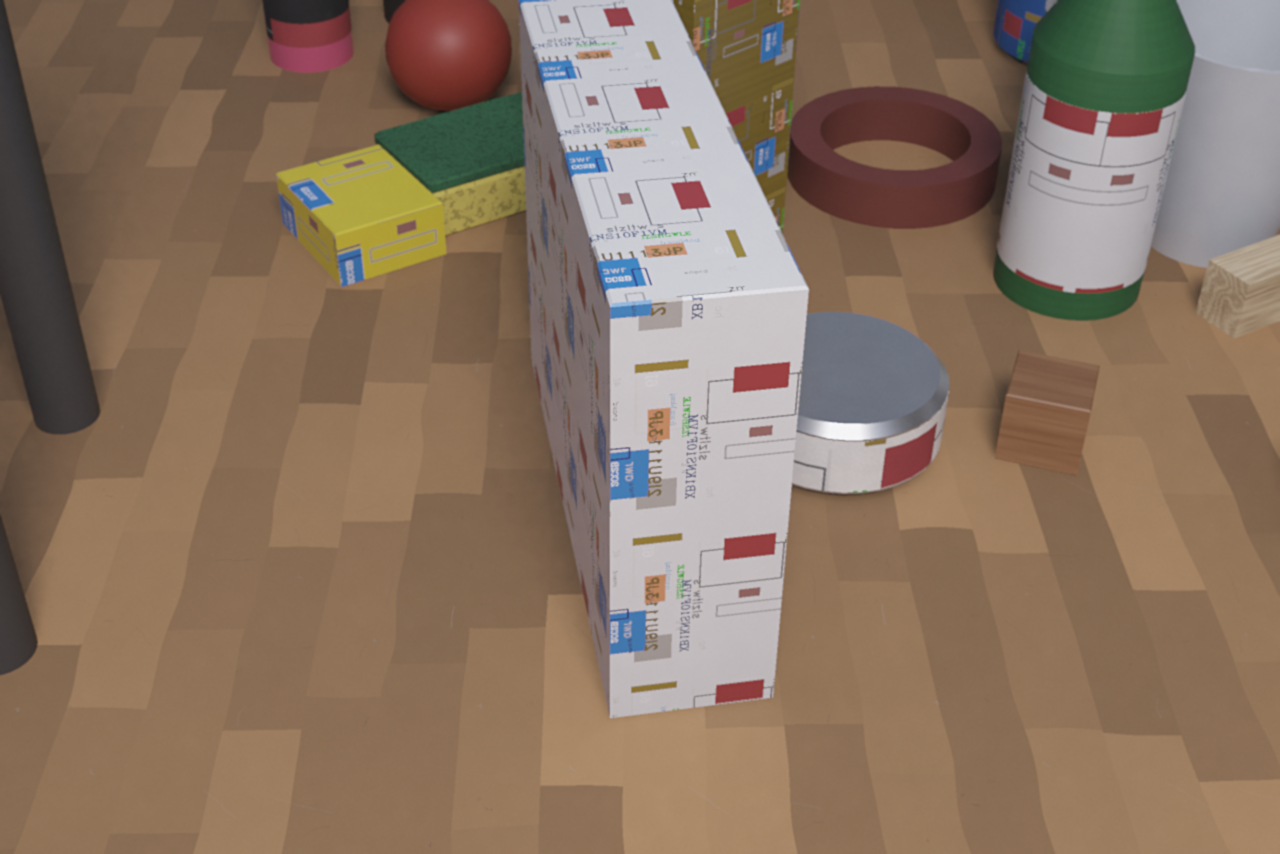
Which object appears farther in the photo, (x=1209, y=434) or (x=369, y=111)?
(x=369, y=111)

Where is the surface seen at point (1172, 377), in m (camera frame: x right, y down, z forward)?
(0.230, -0.021, 0.715)

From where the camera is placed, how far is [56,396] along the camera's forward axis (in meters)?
0.663

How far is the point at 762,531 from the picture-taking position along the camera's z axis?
0.516 meters

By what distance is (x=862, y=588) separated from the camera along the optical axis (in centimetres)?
60.8

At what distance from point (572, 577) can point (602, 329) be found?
160mm

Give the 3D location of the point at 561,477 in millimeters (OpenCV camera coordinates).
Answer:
(-30, 19, 638)

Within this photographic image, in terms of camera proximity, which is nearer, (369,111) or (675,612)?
(675,612)

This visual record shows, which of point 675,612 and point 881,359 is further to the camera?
point 881,359

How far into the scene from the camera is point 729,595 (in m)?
0.530

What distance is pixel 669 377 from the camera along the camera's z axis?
1.550 ft

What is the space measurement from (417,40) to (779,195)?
0.737 ft

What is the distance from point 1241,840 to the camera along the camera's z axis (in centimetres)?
51.9

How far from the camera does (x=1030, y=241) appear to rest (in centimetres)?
73.7

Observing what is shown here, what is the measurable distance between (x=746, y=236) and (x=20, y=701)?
292 millimetres

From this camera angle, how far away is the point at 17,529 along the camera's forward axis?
0.628m

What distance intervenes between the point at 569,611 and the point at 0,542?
194mm
